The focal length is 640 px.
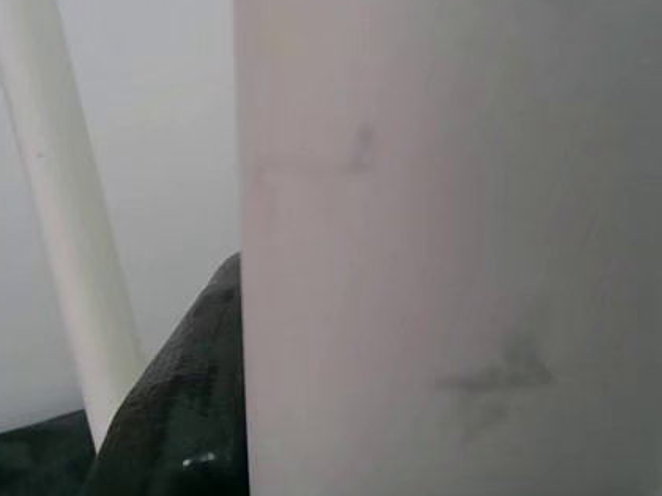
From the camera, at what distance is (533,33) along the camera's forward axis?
49 mm

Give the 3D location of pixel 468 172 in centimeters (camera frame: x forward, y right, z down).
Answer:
(5.3, 1.2, -0.6)

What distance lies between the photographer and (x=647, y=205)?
54mm

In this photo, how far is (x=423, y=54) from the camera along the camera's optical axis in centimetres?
5.1

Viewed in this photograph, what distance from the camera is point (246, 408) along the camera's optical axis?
0.063 meters

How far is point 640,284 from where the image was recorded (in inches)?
2.25

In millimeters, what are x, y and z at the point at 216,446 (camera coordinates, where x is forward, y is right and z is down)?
(59, -10, 18)

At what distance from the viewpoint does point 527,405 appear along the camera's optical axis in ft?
0.199

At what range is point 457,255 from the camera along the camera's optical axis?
0.056 m

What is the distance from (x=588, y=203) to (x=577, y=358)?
0.050 ft

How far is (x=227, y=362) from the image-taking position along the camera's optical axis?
0.222 ft

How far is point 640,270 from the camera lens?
0.185 ft

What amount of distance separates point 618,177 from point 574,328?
0.047 feet

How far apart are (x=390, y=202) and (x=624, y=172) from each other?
0.020m

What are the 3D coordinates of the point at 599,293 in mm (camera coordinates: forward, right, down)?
(57, 24, 4)
